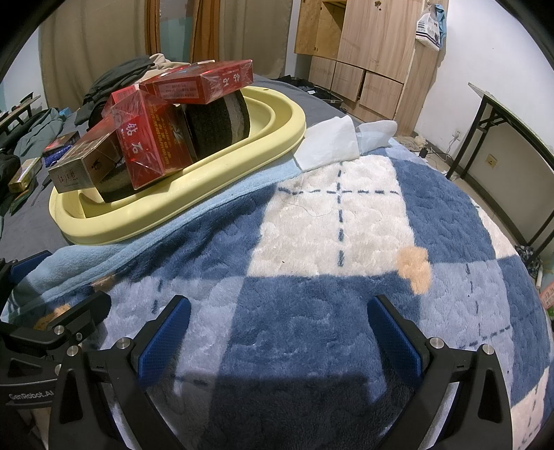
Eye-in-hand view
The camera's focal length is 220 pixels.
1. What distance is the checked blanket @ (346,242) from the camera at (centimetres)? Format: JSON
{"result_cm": 14.1}
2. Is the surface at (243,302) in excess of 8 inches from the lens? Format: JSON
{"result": false}
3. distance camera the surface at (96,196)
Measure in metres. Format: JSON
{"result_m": 0.156}
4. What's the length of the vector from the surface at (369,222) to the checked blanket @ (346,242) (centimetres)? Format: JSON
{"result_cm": 2.8}
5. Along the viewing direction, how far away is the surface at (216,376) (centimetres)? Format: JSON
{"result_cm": 8.8}
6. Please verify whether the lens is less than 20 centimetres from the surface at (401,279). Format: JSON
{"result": true}
